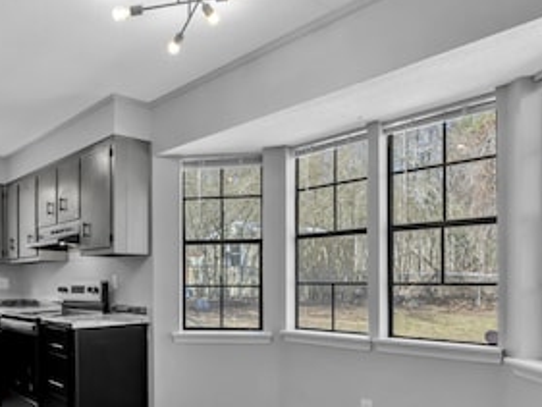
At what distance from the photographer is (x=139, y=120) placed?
13.1 ft

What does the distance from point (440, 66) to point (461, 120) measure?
2.00 ft

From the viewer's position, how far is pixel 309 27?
3129mm

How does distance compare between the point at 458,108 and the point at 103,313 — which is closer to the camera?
the point at 458,108

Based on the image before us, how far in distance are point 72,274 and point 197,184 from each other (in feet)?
5.49

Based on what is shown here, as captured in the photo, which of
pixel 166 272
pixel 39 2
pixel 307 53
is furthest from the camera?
pixel 166 272

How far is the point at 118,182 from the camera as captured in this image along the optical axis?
12.3 feet

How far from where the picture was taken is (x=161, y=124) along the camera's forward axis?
13.1 feet

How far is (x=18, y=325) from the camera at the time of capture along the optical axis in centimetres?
382

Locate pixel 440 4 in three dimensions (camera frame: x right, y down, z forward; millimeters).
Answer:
(691, -852, 2698)

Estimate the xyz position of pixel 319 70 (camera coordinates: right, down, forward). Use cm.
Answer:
(21, -70, 309)

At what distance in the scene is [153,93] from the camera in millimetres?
3874

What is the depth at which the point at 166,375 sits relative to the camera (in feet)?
12.1

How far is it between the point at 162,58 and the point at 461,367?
8.19ft

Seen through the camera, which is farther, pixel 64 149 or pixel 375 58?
pixel 64 149

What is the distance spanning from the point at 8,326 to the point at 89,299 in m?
0.76

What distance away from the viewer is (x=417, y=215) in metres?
3.40

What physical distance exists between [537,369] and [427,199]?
1.11m

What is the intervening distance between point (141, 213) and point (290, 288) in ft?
4.09

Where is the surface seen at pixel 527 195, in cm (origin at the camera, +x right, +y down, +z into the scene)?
(119, 0, 294)

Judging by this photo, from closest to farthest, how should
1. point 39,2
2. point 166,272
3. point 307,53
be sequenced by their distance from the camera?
point 39,2 < point 307,53 < point 166,272

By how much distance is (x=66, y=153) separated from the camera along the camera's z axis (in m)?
4.34

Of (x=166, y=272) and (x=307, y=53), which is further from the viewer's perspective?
(x=166, y=272)
